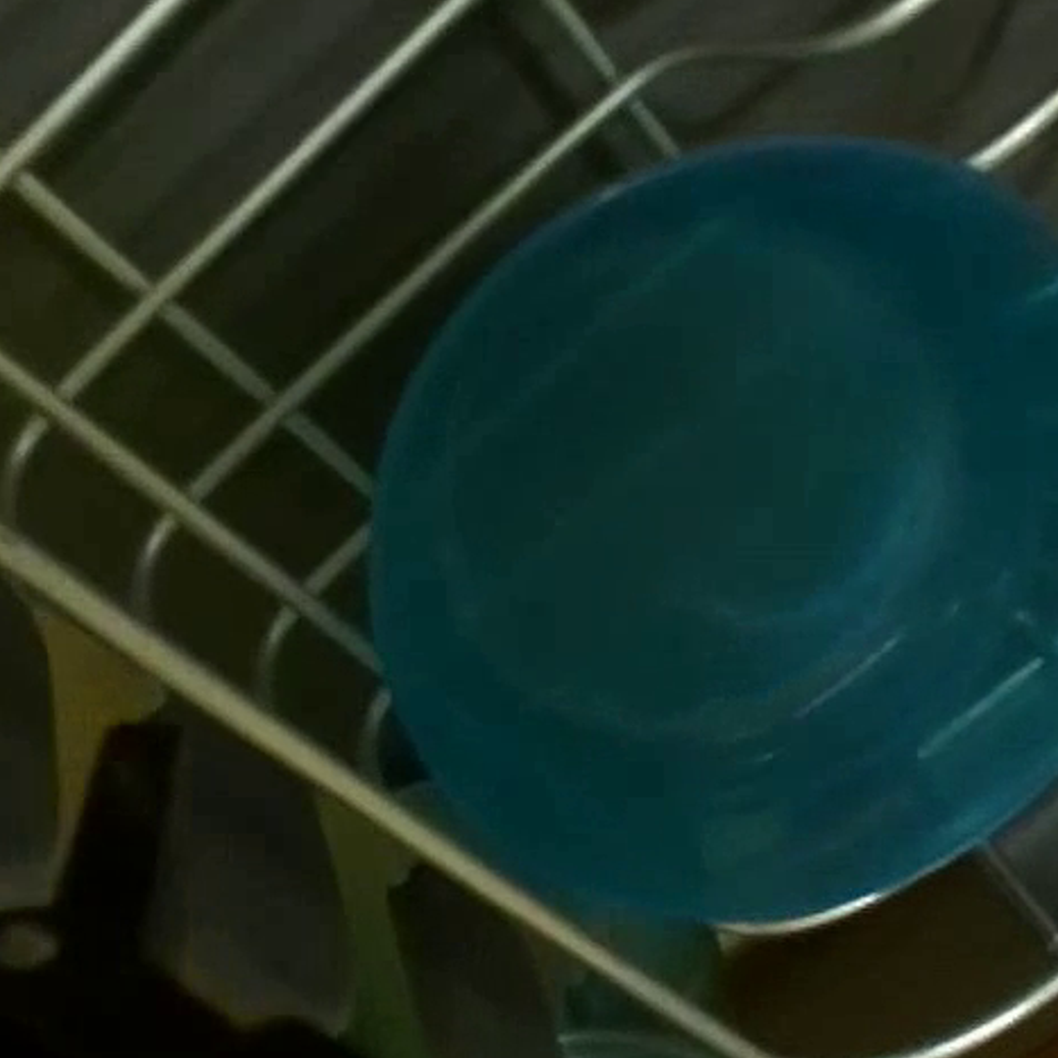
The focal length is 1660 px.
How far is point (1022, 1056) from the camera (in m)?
0.337
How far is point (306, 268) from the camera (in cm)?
27.7
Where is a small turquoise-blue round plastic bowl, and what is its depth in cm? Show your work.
Location: (769, 504)
Edges: (770, 141), (770, 923)
Span in the image = 923 - 141 = 782 px
True span ≈ 12.5 cm
Depth = focal length × true span / span in the image = 1660 × 12.5 / 782 = 26.5 cm
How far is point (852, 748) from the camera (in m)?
0.292
